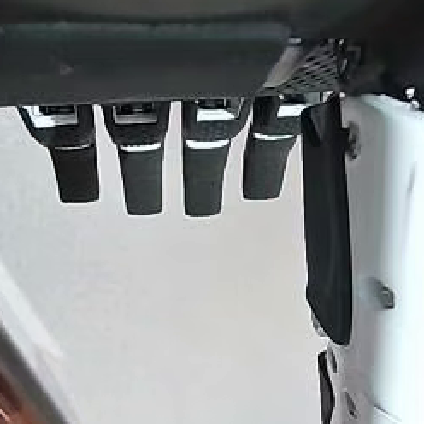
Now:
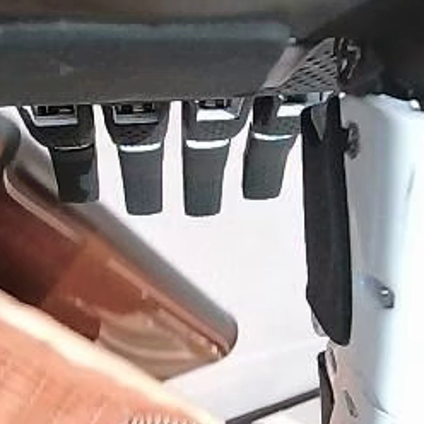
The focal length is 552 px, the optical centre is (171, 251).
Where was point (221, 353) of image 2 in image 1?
out of view
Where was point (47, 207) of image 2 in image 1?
out of view
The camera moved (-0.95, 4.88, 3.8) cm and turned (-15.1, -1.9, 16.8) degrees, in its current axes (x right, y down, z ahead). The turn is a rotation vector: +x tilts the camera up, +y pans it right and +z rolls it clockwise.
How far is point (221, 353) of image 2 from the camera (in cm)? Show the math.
In image 1: out of view, so can't triangulate
Depth by eye ≈ 48.9 cm
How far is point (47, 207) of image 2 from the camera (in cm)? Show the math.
In image 1: out of view, so can't triangulate
Depth by eye ≈ 33.4 cm
